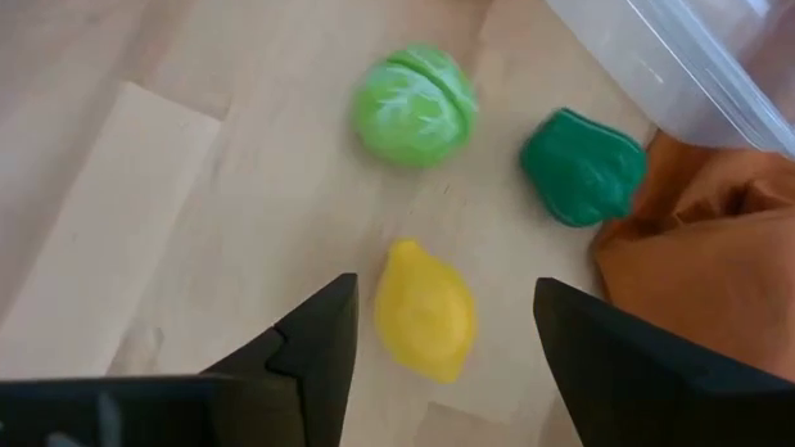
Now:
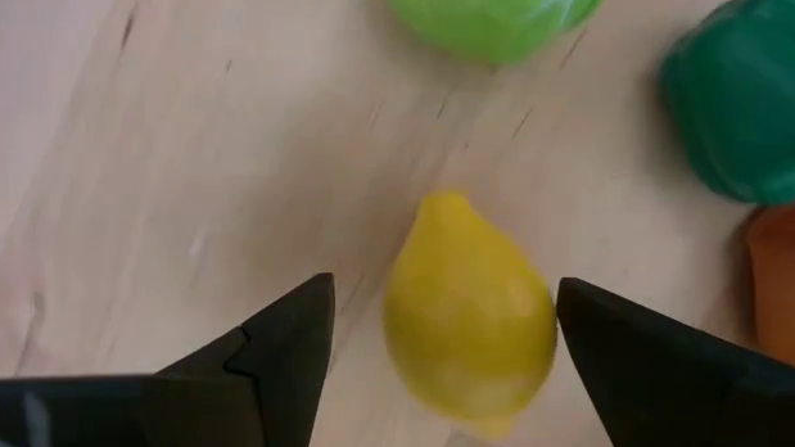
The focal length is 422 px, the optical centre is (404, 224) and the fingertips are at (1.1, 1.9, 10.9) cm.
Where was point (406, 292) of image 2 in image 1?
[387, 302]
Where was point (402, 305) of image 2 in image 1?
[385, 310]
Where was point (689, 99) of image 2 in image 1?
[533, 174]
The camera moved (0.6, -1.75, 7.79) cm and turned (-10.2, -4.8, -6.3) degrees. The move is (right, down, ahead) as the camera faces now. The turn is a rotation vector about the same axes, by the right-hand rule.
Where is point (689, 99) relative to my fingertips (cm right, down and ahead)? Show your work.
Same point in image 1: (533, 174)
Lens distortion: small
Corrected for the turn = (533, 174) rotated by (10.2, 4.8, 6.3) degrees = (588, 110)
Disparity in x = 588 - 689 = -101 px
Pixels from centre = 588 - 404 = 184 px
Depth = (focal length · move right - pixels from centre · move ahead) / disparity = (422 · 0.6 - 184 · 7.79) / (-101) = (253.2 - 1433.36) / (-101) = -1180.16 / (-101) = 11.7 cm
Right of the camera = (x - centre x) · depth / focal length = (689 - 404) · 11.7 / 422 = 7.9 cm
Down from the camera = (y - centre y) · depth / focal length = (99 - 224) · 11.7 / 422 = -3.5 cm
Offset = (right, down, depth) - fingertips = (7.9, -3.5, 11.7) - (1.1, 1.9, 10.9) = (6.8, -5.4, 0.8) cm
Is that point where the fingertips would close? no
